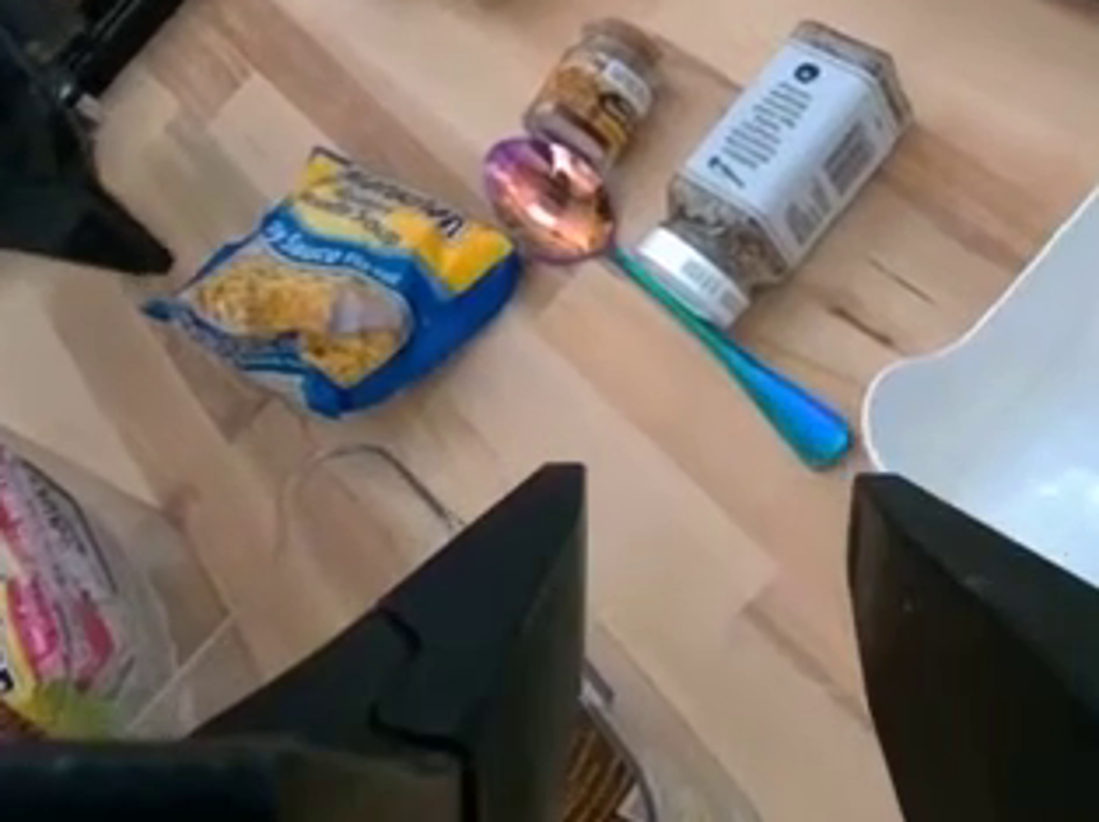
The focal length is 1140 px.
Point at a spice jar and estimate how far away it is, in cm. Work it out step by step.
Pixel: (782, 162)
Edges: (672, 294), (878, 51)
Size in pixels = √((878 - 672)² + (294 - 51)²) = 319 px
True size ≈ 11.0 cm
Distance = focal length × true size / size in pixels = 1140 × 11.0 / 319 = 39.3 cm
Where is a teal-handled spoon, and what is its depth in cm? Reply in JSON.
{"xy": [806, 421], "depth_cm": 38.7}
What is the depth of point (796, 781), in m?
0.346
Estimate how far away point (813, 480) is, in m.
0.383
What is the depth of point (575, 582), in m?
0.092
